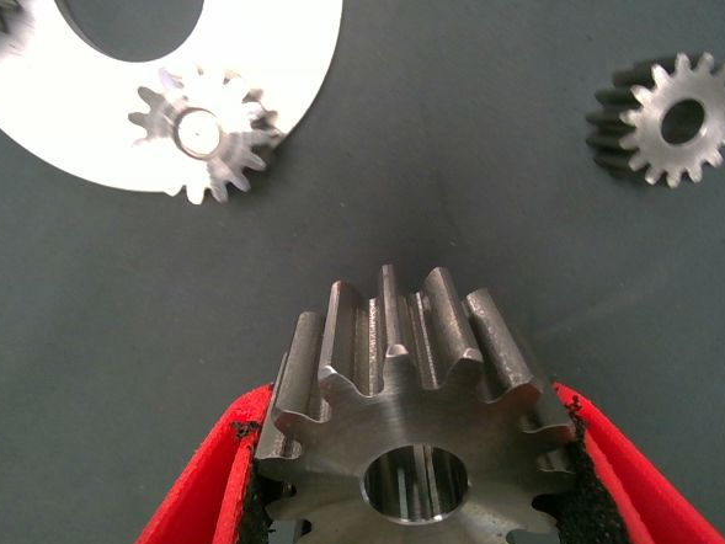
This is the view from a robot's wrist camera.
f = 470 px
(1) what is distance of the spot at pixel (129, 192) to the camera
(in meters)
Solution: 0.178m
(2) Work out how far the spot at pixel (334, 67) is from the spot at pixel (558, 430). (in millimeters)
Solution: 142mm
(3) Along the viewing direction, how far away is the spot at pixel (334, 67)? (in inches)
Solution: 6.6in
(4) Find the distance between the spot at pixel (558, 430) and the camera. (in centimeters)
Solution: 7.1cm
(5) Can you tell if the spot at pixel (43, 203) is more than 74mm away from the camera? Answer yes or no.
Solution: yes
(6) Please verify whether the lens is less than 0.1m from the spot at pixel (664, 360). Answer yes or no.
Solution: no
